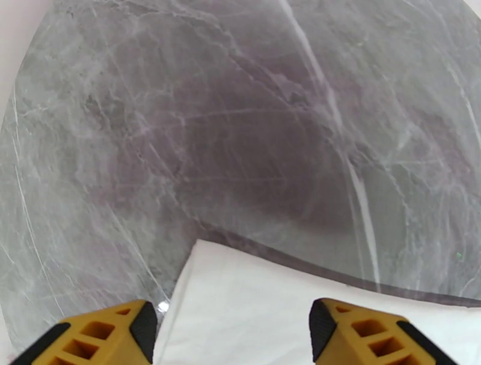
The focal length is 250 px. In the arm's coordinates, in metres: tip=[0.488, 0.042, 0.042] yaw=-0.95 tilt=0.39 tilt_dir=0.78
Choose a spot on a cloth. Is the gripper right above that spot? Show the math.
Cloth: pixel (239, 310)
Spot straight below the gripper: (241, 276)
Error right in the picture ≈ -0.001 m
Error up in the picture ≈ -0.022 m
Picture right, in the arm's axes = (cos(yaw), sin(yaw)) = (cos(-0.95), sin(-0.95)) = (0.582, -0.813)
Picture up, in the arm's axes = (-sin(yaw), cos(yaw)) = (0.813, 0.582)
Move = error right × picture right + error up × picture up = -0.001 × (0.582, -0.813) + (-0.022) × (0.813, 0.582) = (-0.018, -0.012) m
New position = tip + move = (0.488, 0.042) + (-0.018, -0.012) = (0.470, 0.030) m
Distance to move = √((-0.018)² + (-0.012)²) = 0.022 m
Lined up (within 0.02 m)? 0.022 ≥ 0.02, so no
